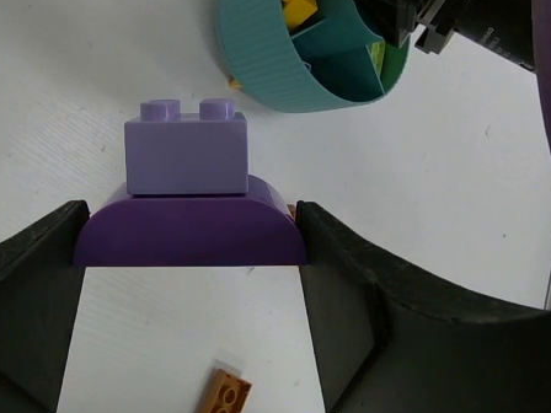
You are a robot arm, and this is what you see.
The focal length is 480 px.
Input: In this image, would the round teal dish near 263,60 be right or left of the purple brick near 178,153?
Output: right
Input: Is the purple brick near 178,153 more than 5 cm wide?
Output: no
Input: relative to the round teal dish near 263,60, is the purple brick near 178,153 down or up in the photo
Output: down
